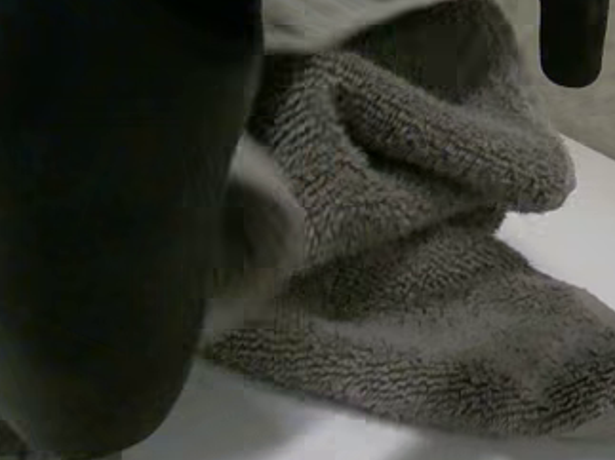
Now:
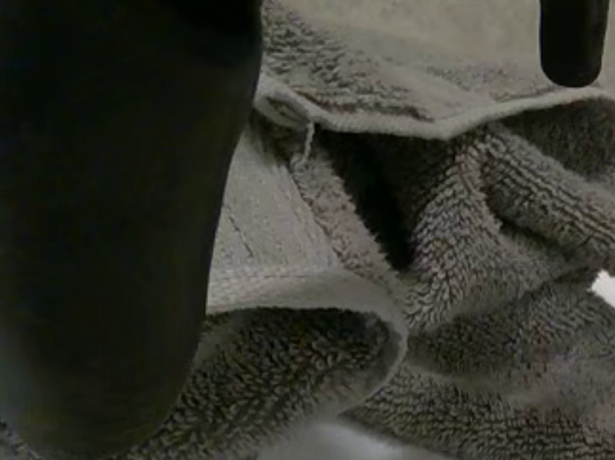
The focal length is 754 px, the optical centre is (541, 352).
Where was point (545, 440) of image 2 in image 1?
[428, 381]
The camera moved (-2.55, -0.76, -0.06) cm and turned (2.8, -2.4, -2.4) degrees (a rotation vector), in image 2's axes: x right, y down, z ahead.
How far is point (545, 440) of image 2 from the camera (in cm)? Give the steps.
Same point in image 1: (428, 381)
Lens distortion: small
With the camera's turn undone = (428, 381) rotated by (-2.8, 2.4, 2.4) degrees = (458, 414)
Parallax in x = 458 - 545 = -87 px
Pixels from centre = 458 - 541 = -83 px
Depth = (focal length × move right - pixels from centre × move ahead) / parallax = (754 × (-2.55) - (-83) × (-0.06)) / (-87) = (-1922.7 - 4.98) / (-87) = -1927.68 / (-87) = 22.2 cm
